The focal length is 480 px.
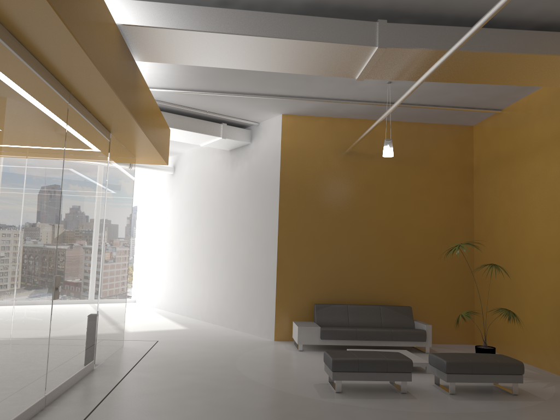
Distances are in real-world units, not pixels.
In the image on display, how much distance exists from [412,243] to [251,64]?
5375mm

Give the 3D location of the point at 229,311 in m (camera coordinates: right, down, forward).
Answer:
(-1.14, 2.29, 10.88)

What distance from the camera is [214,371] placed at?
6.70 metres

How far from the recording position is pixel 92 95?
17.5 feet

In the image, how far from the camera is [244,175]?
428 inches

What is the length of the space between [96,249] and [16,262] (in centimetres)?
237

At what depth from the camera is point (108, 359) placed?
7.23 meters

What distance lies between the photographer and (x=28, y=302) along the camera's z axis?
4.43 metres

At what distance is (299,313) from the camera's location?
947cm

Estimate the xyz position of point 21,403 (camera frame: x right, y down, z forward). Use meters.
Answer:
(-2.33, 1.75, 4.37)

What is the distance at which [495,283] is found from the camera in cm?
904

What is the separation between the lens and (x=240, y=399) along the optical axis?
5.42 metres

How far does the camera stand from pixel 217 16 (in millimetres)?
5372

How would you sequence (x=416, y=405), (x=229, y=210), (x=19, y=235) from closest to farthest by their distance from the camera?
1. (x=19, y=235)
2. (x=416, y=405)
3. (x=229, y=210)

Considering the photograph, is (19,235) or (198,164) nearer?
(19,235)

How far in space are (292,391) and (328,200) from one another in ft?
15.3

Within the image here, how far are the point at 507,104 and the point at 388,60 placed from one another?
4039 millimetres

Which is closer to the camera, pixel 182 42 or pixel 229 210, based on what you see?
pixel 182 42

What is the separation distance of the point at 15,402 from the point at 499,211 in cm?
816

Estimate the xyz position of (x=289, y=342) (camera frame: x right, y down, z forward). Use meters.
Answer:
(0.18, 2.53, 9.25)

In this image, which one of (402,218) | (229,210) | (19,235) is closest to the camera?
(19,235)

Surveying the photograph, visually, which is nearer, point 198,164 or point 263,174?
point 263,174

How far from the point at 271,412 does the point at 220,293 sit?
643cm
